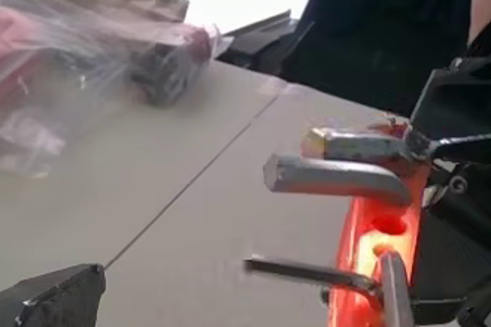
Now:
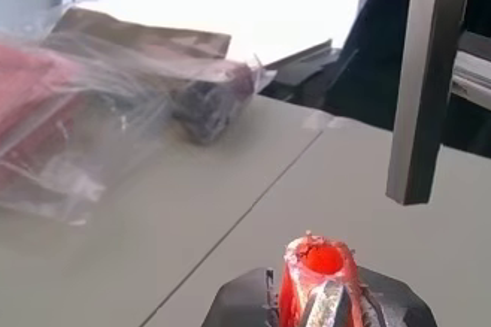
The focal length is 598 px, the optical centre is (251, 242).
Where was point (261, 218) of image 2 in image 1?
[216, 176]
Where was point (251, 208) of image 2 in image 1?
[207, 166]
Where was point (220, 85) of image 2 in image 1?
[178, 48]
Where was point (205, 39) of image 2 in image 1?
[163, 3]
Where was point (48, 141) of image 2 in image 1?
[9, 97]
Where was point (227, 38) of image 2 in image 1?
[185, 2]
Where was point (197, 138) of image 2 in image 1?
[155, 99]
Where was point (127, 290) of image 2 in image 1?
[88, 238]
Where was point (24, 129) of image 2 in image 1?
out of view
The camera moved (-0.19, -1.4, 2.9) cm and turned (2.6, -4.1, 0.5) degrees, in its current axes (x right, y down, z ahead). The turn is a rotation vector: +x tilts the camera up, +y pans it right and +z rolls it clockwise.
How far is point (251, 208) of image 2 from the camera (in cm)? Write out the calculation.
Match in image 1: (207, 166)
Lens distortion: small
With the camera's turn undone = (207, 166) rotated by (-2.6, 4.1, -0.5) degrees = (249, 194)
Parallax in y = 194 − 208 = -14 px
Pixels from centre = 194 − 242 = -48 px
Depth = (focal length × move down − pixels from centre × move ahead) ÷ parallax = (598 × (-1.4) − (-48) × 2.9) ÷ (-14) = (-837.2 − (-139.2)) ÷ (-14) = -698 ÷ (-14) = 49.9 cm
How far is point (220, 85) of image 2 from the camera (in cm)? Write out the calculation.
Match in image 1: (178, 48)
Lens distortion: small
With the camera's turn undone = (178, 48) rotated by (-2.6, 4.1, -0.5) degrees = (220, 79)
Parallax in y = 79 − 85 = -6 px, too small to triangulate
Depth by eye ≈ 57.9 cm
